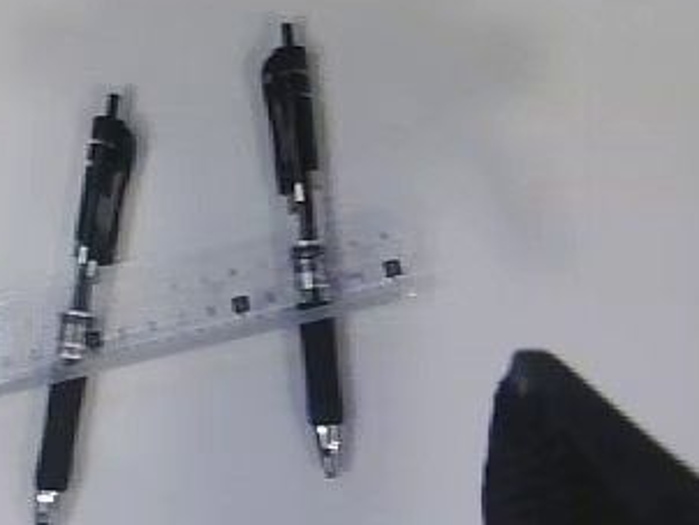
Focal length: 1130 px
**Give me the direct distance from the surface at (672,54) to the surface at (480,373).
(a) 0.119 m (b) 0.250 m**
a

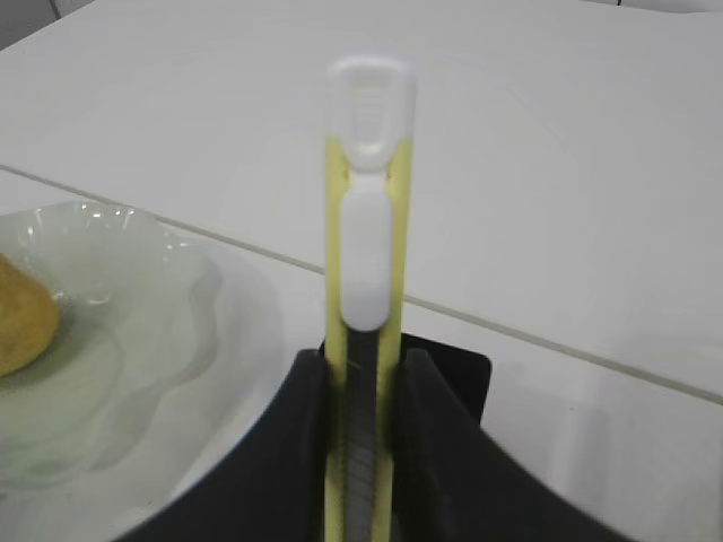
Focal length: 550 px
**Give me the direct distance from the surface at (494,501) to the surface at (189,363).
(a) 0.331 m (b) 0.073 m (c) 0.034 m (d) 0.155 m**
a

